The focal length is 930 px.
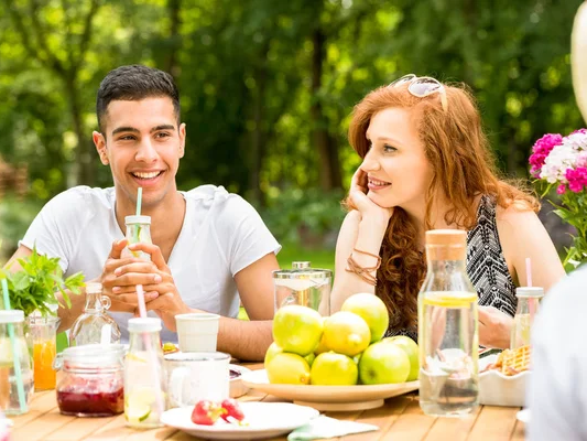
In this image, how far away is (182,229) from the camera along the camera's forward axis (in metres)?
3.40

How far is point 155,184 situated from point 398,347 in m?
1.42

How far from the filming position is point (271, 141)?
20402 mm

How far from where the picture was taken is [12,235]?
13182 millimetres

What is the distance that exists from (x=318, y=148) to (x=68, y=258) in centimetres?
1303

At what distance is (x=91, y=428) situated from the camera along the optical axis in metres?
2.02

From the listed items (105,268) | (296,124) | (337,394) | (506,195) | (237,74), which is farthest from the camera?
(296,124)

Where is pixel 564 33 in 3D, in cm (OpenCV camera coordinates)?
(351, -242, 1208)

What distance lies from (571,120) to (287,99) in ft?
19.0

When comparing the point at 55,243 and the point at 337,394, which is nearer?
the point at 337,394

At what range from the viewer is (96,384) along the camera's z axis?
2.13m

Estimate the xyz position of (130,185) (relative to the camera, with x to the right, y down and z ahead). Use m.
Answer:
(-0.58, -0.12, 3.32)

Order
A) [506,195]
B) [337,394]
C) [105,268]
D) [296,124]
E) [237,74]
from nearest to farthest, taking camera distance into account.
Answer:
[337,394] < [105,268] < [506,195] < [237,74] < [296,124]

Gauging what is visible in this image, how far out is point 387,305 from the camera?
10.3ft

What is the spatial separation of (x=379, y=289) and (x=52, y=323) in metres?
1.17

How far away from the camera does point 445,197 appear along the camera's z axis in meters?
3.17

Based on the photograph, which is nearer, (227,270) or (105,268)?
(105,268)

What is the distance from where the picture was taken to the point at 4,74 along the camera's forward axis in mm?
17440

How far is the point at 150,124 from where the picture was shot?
10.9 feet

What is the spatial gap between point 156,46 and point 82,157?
2321 millimetres

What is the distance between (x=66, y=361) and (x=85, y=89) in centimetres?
1636

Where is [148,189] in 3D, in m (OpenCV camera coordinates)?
(-0.52, -0.11, 3.32)

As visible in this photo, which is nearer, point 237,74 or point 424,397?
point 424,397
